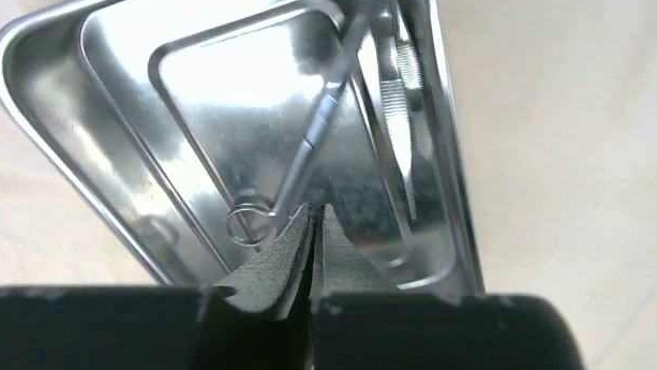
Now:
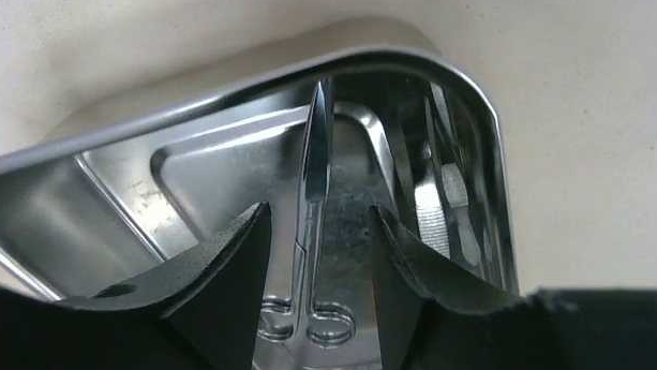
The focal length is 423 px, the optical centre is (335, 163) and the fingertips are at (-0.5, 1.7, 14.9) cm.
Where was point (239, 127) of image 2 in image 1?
[229, 24]
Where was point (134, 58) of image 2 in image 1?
out of view
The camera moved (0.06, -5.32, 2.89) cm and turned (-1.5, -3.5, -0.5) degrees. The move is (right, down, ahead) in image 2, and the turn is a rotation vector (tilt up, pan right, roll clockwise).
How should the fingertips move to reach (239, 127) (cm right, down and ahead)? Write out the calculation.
Same point in image 1: (229, 24)
Lens distortion: small
Corrected for the turn = (229, 24) rotated by (1.5, 3.5, 0.5) degrees = (257, 13)
Disparity in y = 13 - 127 = -114 px
Pixels from centre = 13 - 163 = -150 px
Depth = (focal length * move down - pixels from centre * move ahead) / disparity = (423 * (-5.32) - (-150) * 2.89) / (-114) = (-2250.36 - (-433.5)) / (-114) = -1816.86 / (-114) = 15.9 cm
Right of the camera = (x - centre x) * depth / focal length = (239 - 335) * 15.9 / 423 = -3.6 cm
Down from the camera = (y - centre y) * depth / focal length = (127 - 163) * 15.9 / 423 = -1.4 cm
Offset = (right, down, depth) - fingertips = (-3.6, -1.4, 15.9) - (-0.5, 1.7, 14.9) = (-3.1, -3.1, 1.0) cm
Would the fingertips close on that exact spot? no
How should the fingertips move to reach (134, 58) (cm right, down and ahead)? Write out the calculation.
Same point in image 1: out of view, so can't triangulate
Depth by eye: about 14.1 cm
Right of the camera = (x - centre x) * depth / focal length = (134 - 335) * 14.1 / 423 = -6.7 cm
Down from the camera = (y - centre y) * depth / focal length = (58 - 163) * 14.1 / 423 = -3.5 cm
Offset = (right, down, depth) - fingertips = (-6.7, -3.5, 14.1) - (-0.5, 1.7, 14.9) = (-6.2, -5.2, -0.8) cm
Would the fingertips close on that exact spot? no
